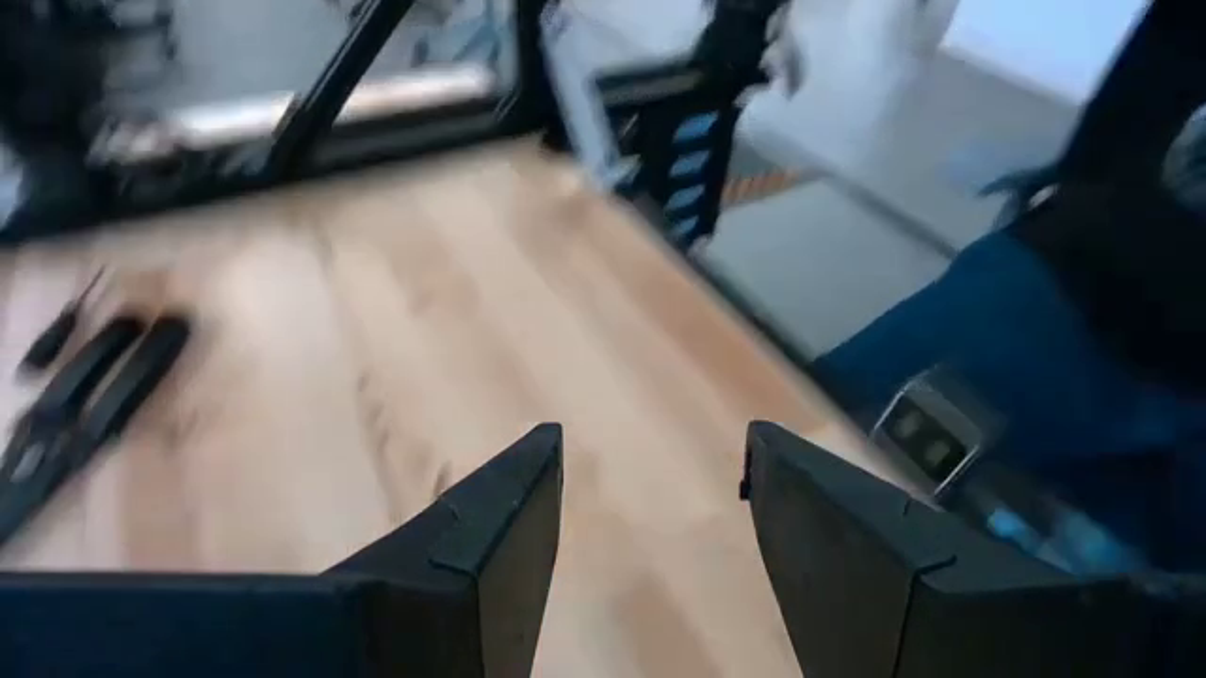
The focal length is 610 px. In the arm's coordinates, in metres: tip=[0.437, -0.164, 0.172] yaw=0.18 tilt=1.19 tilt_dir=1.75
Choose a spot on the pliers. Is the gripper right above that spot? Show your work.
Pliers: at (85, 385)
Spot straight below the gripper: below the picture
Offset right in the picture ≈ -0.289 m
Offset up in the picture ≈ 0.156 m
Picture right, in the arm's axes = (cos(yaw), sin(yaw)) = (cos(0.18), sin(0.18)) = (0.984, 0.179)
Picture up, in the arm's axes = (-sin(yaw), cos(yaw)) = (-0.179, 0.984)
Move = offset right × picture right + offset up × picture up = -0.289 × (0.984, 0.179) + 0.156 × (-0.179, 0.984) = (-0.312, 0.102) m
New position = tip + move = (0.437, -0.164) + (-0.312, 0.102) = (0.125, -0.062) m
Length of the move = √((-0.312)² + 0.102²) = 0.328 m
Lined up (within 0.02 m)? 0.328 ≥ 0.02, so no
